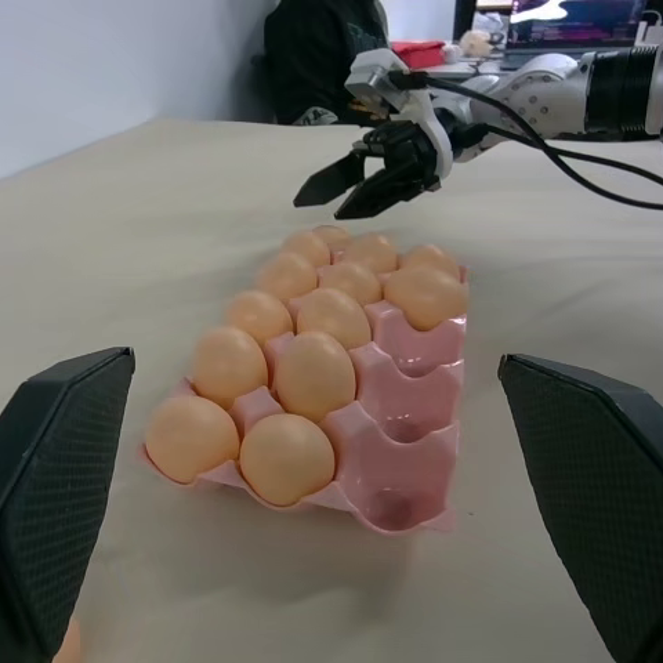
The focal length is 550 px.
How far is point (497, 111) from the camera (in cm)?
40.8
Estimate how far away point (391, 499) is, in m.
0.216
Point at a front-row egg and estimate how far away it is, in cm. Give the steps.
Position in the image: (314, 383)
Edge pixels: (291, 340), (332, 409)
Size in pixels = √((332 − 291)² + (409 − 340)²) = 80 px
Actual size ≈ 3.9 cm
Depth = focal length × actual size ÷ size in pixels = 550 × 3.9 ÷ 80 = 26.8 cm
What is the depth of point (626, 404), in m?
0.073
